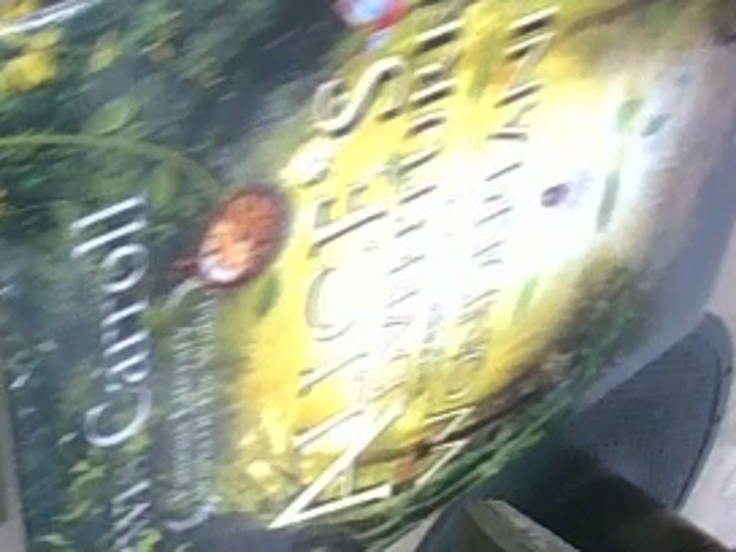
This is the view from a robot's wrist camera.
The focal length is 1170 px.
Of the spot at (699, 350) and the spot at (499, 412), the more distant from the viewpoint is the spot at (699, 350).
Between the spot at (596, 501) and the spot at (621, 215), the distance is 0.132 meters.
From the lens, the spot at (721, 529) is about 0.551 meters away.
The camera is separated from the spot at (634, 391) by 0.364 meters.
